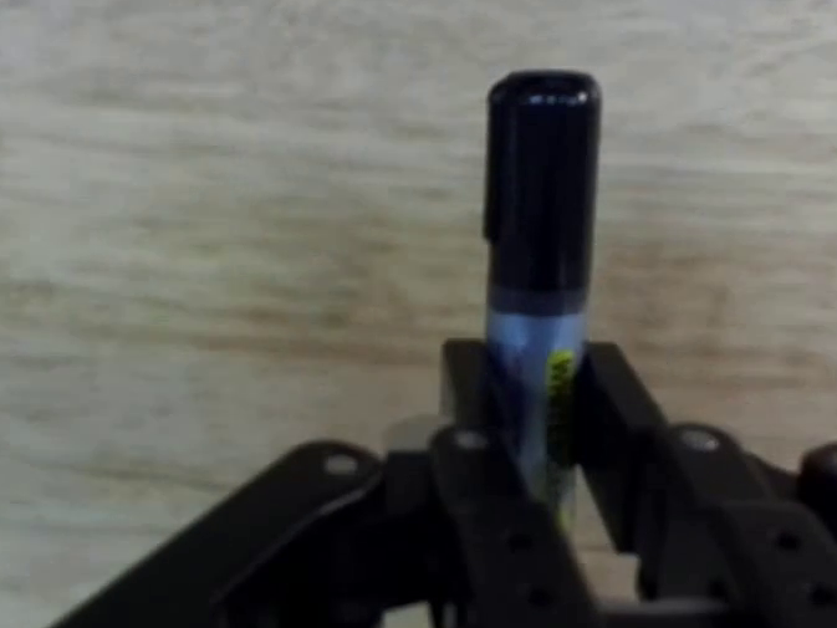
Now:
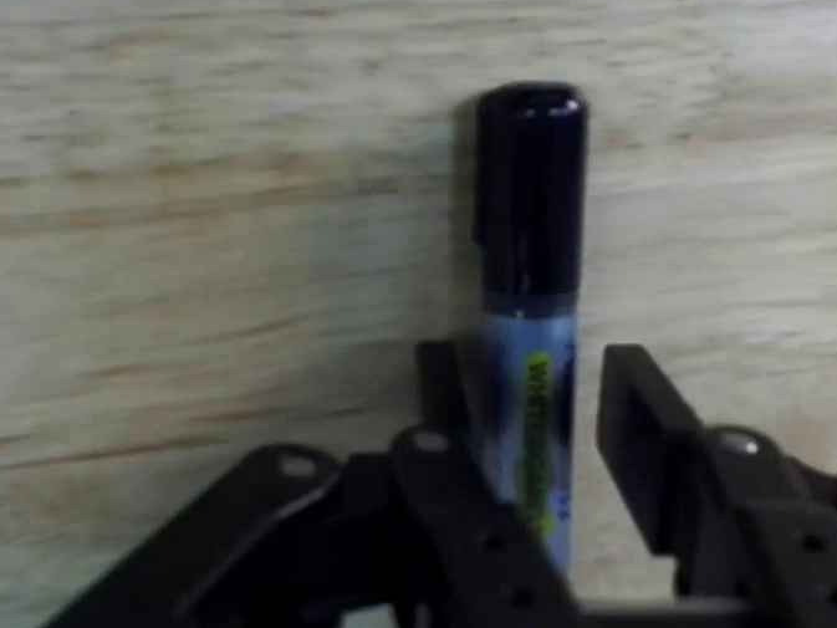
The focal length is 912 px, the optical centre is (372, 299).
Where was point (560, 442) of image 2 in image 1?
moved
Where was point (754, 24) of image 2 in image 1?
out of view
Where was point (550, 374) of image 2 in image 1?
moved
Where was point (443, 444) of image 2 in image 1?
on the gripper
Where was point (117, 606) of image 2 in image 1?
on the gripper
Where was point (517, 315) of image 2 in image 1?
moved
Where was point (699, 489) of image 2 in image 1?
on the gripper
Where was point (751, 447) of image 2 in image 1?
on the gripper
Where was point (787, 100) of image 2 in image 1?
out of view
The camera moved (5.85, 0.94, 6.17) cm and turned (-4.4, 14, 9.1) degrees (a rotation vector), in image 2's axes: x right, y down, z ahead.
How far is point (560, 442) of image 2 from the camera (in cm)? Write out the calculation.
Same point in image 1: it moved, so can't triangulate
Depth ≈ 16.3 cm
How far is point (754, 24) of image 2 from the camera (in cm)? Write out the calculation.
Same point in image 1: out of view, so can't triangulate
Depth ≈ 17.0 cm
